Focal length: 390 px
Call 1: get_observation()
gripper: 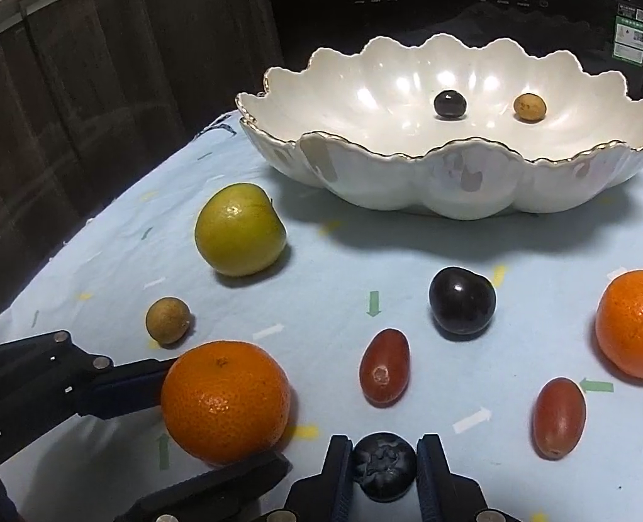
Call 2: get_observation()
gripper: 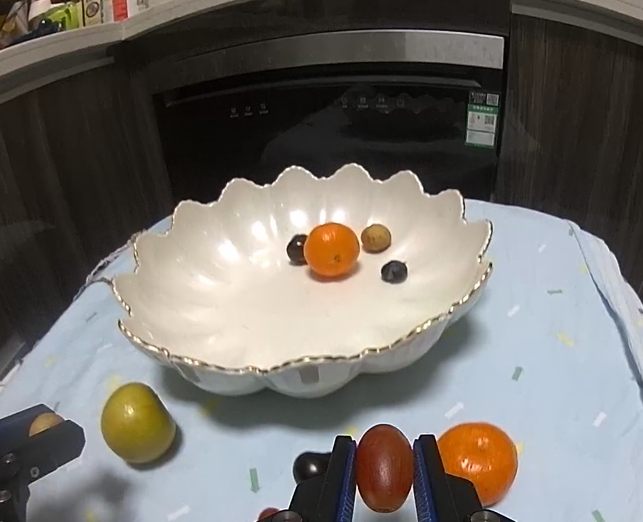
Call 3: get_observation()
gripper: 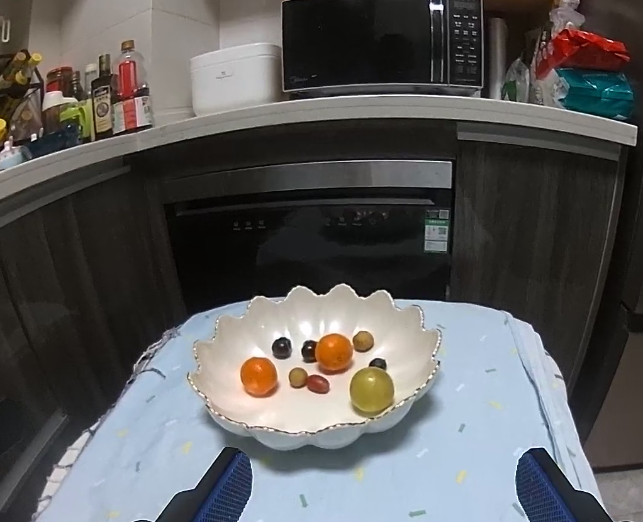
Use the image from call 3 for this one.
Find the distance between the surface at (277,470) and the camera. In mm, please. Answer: The surface at (277,470) sits 331 millimeters from the camera.
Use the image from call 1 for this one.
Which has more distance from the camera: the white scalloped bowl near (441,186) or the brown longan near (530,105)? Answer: From the camera's viewpoint, the farther of the brown longan near (530,105) and the white scalloped bowl near (441,186) is the brown longan.
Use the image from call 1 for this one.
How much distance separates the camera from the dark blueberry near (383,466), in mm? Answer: The dark blueberry near (383,466) appears at a camera distance of 101 millimeters.
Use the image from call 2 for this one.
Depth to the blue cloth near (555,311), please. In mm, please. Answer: The estimated depth of the blue cloth near (555,311) from the camera is 269 millimeters.
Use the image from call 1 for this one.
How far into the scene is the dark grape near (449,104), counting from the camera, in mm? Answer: The distance between the lens and the dark grape near (449,104) is 289 millimeters.
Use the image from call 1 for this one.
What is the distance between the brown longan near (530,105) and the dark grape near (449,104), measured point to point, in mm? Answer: From the brown longan near (530,105) to the dark grape near (449,104) it is 67 millimeters.
